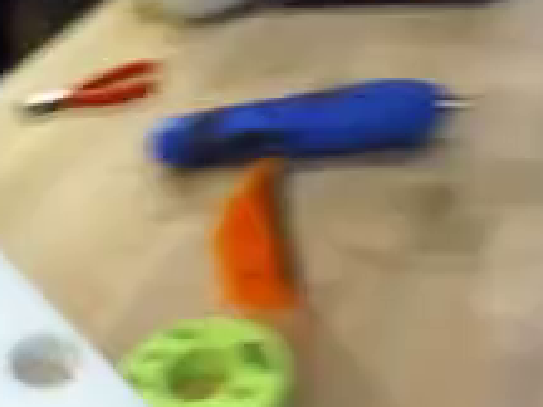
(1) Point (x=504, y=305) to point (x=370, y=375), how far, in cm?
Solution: 8.2 centimeters.
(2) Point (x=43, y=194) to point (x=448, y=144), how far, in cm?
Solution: 29.6 centimeters.
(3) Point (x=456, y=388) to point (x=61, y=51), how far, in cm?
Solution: 62.6 centimeters.
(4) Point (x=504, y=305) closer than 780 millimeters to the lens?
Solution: Yes.
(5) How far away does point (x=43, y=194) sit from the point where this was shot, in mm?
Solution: 683 millimeters.
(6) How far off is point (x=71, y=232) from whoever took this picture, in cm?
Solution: 62.9 centimeters.
